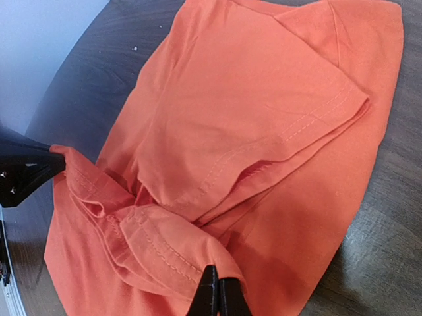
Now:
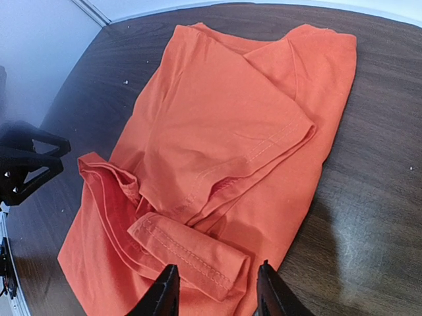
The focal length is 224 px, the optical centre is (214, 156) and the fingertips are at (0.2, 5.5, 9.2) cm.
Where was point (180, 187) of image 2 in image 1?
[191, 172]
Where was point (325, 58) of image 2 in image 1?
[370, 26]
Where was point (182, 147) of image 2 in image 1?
[197, 122]
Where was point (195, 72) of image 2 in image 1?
[213, 36]
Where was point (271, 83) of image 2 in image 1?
[310, 48]
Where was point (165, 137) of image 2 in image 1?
[176, 111]
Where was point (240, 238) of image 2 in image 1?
[272, 241]
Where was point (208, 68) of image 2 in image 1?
[229, 31]
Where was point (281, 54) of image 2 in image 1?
[320, 17]
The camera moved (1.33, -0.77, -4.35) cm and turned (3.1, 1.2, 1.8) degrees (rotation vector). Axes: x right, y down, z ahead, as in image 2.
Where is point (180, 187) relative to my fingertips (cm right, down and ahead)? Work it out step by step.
Match in image 1: (191, 172)
Lens distortion: small
Corrected for the turn = (191, 172) rotated by (-3.1, -1.2, -1.8) degrees = (187, 185)
Disparity in x = 187 - 180 = 7 px, too small to triangulate
Depth by eye: about 19.6 cm
Right of the camera = (x - centre x) * depth / focal length = (180 - 214) * 19.6 / 224 = -3.0 cm
Down from the camera = (y - centre y) * depth / focal length = (187 - 156) * 19.6 / 224 = 2.7 cm
Offset = (right, down, depth) - fingertips = (-3.0, 2.7, 19.6) - (0.2, 5.5, 9.2) = (-3.2, -2.8, 10.4) cm
Would the fingertips close on that exact spot? no
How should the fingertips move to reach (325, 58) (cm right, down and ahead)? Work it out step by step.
Match in image 1: (370, 26)
Lens distortion: too large to triangulate
Depth by eye: about 17.3 cm
Right of the camera: about 10.1 cm
Down from the camera: about -8.9 cm
Offset = (right, down, depth) - fingertips = (10.1, -8.9, 17.3) - (0.2, 5.5, 9.2) = (9.9, -14.4, 8.1) cm
Would the fingertips close on that exact spot? no
